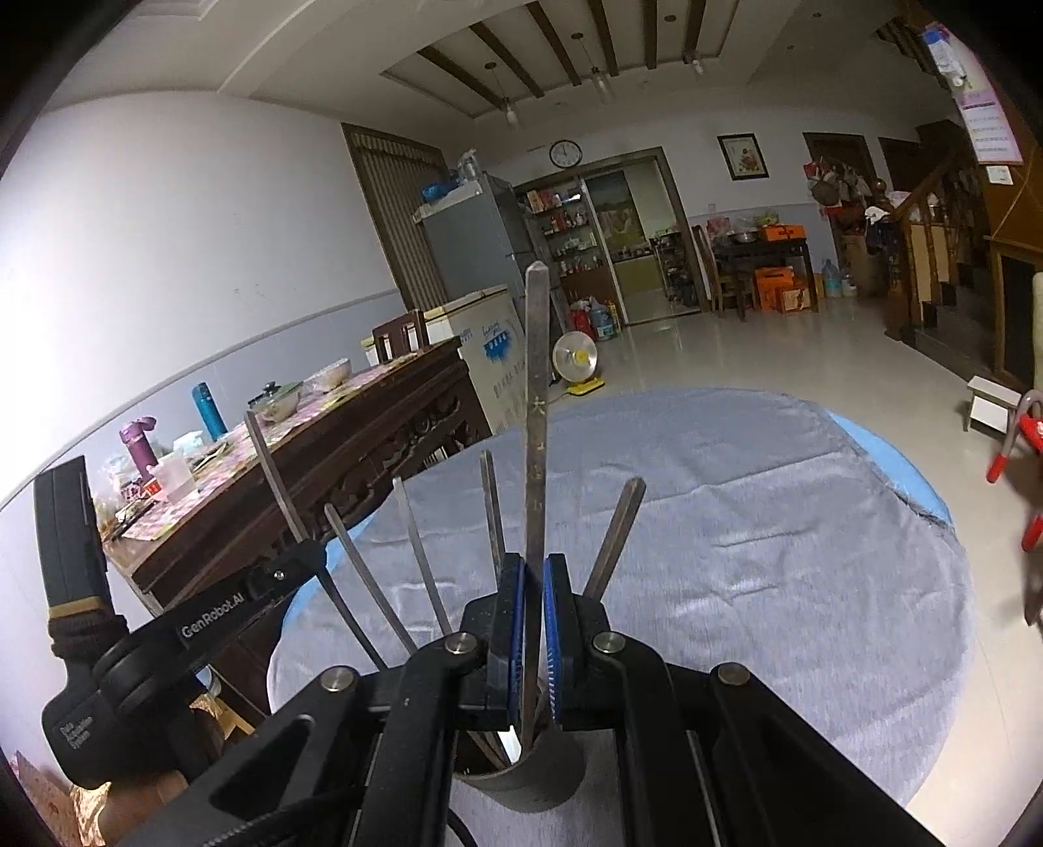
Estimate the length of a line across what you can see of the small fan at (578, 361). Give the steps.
Real size ≈ 31.6 cm
Opposite edges: (557, 372), (597, 353)
Apparent size = √((597 − 557)² + (372 − 353)²) = 44 px
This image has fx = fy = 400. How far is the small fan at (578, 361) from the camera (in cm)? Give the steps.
Distance = focal length × real size ÷ apparent size = 400 × 31.6 ÷ 44 = 287.3 cm
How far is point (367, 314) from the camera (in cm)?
214.1
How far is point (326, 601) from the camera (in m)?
0.485
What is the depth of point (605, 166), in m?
3.512
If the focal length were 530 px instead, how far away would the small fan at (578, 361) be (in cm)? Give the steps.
Distance = focal length × real size ÷ apparent size = 530 × 31.6 ÷ 44 = 380.6 cm
